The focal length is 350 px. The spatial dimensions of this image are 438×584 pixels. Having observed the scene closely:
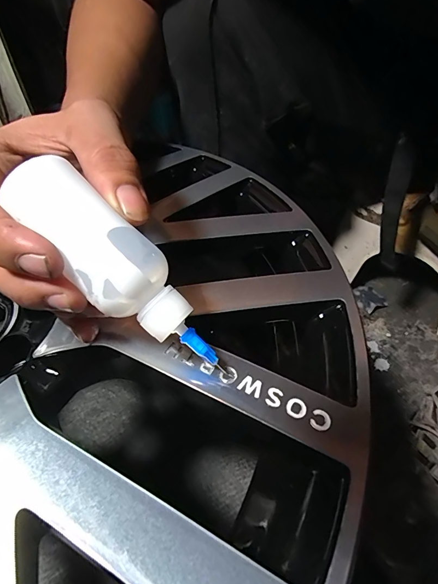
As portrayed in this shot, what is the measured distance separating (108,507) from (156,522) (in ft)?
0.054

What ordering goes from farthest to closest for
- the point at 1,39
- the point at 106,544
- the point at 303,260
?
the point at 1,39 > the point at 303,260 > the point at 106,544

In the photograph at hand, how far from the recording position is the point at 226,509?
0.971ft

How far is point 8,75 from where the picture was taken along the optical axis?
0.446 metres

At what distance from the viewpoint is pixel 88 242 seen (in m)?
0.125

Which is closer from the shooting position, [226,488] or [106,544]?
[106,544]

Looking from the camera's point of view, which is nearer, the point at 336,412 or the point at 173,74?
the point at 336,412

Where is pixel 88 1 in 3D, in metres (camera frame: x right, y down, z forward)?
(-0.112, -0.250, 0.288)

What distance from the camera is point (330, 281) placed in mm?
188

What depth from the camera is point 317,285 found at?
19.0 cm

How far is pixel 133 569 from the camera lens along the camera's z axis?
102mm

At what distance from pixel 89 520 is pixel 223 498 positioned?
224 millimetres

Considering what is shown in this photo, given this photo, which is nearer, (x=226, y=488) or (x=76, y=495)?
(x=76, y=495)

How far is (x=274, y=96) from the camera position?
1.063 ft

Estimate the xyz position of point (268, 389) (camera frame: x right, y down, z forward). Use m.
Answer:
(0.020, 0.039, 0.140)

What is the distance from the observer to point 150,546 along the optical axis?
0.105m

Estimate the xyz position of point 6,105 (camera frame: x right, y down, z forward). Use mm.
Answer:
(-291, -256, 460)

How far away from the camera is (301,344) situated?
0.180 meters

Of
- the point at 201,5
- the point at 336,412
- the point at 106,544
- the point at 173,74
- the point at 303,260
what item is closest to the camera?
the point at 106,544

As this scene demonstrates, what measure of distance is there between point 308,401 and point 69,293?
10.1 cm

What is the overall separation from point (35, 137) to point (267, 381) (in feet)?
0.501

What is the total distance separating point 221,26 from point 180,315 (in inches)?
10.96

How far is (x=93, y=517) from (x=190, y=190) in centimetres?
20.8
